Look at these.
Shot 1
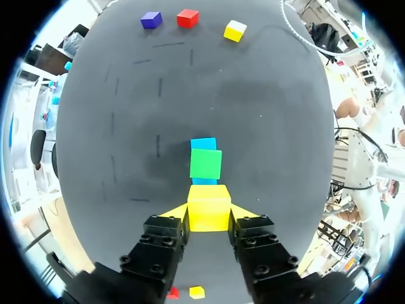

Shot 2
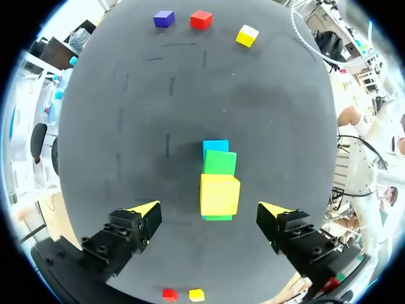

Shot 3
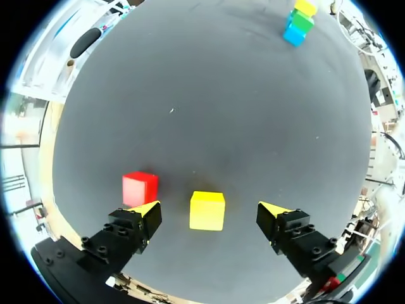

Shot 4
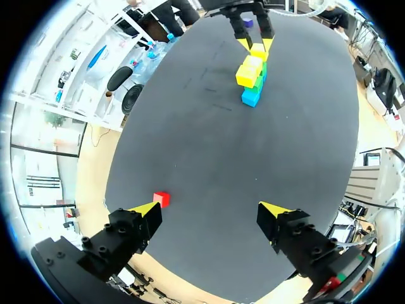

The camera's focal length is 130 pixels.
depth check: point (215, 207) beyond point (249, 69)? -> yes
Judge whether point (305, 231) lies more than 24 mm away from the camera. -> yes
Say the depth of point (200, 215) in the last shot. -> 284 mm
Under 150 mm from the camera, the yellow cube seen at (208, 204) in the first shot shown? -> yes
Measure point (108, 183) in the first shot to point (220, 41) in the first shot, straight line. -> 322 mm
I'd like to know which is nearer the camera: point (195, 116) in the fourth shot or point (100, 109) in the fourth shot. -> point (195, 116) in the fourth shot
